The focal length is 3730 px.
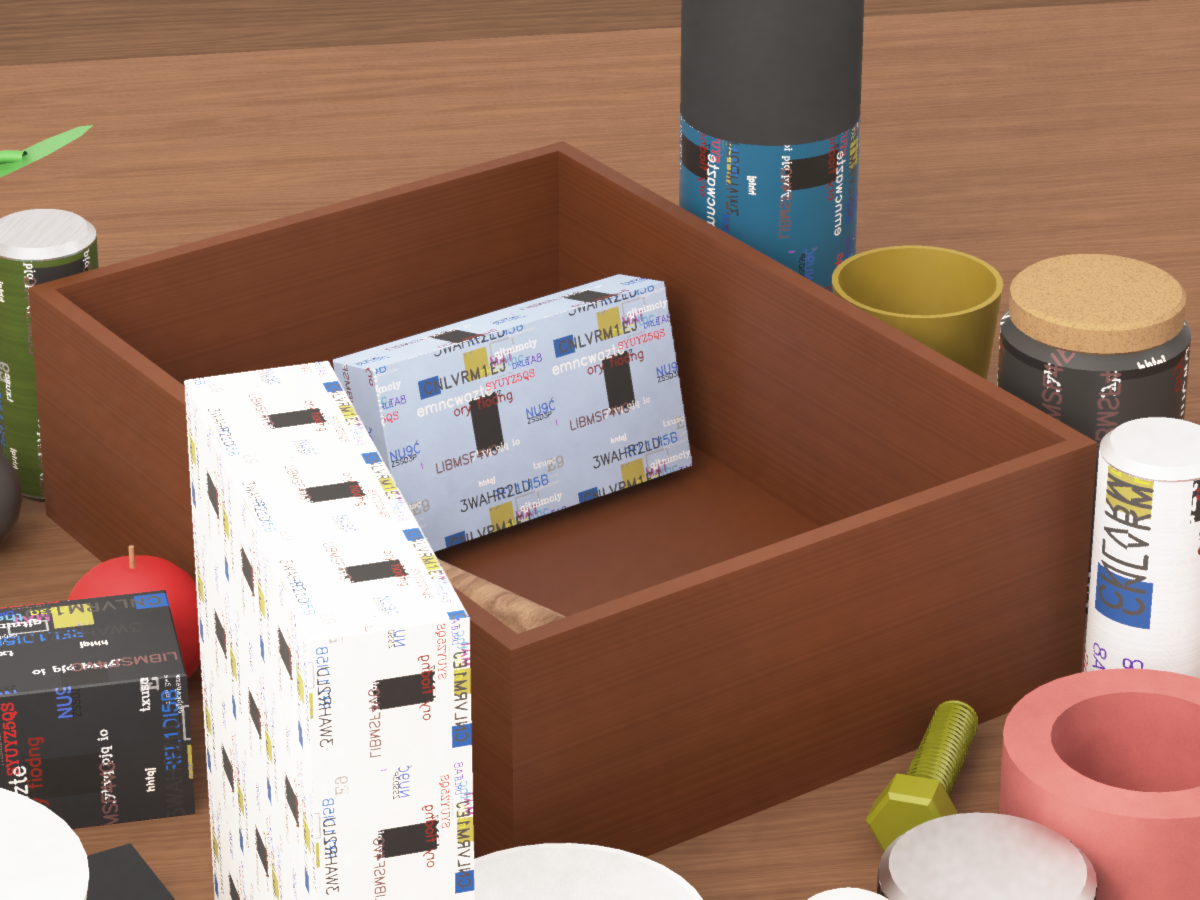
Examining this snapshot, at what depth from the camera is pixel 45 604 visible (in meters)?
1.566

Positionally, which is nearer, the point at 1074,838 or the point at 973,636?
the point at 1074,838

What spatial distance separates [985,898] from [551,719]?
0.182 metres

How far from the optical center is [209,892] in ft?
4.914

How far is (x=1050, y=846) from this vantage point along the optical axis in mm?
1464

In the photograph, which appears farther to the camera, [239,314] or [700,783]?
[239,314]

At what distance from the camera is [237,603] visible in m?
1.293

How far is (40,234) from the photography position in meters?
1.740

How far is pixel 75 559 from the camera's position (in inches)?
68.47

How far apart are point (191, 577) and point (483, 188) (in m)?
0.310

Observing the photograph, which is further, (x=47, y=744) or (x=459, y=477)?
(x=459, y=477)

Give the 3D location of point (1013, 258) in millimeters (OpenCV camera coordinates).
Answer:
(226, -105, 2035)

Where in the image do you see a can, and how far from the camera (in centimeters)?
(1146, 549), 154.9 centimeters

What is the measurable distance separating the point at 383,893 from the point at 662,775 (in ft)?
0.974

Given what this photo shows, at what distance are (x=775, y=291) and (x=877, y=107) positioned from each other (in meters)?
0.512

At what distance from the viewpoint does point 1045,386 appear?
5.395 feet

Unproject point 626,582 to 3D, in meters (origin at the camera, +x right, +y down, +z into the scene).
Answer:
(0.012, 0.061, 1.714)

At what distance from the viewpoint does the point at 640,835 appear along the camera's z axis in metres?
1.514
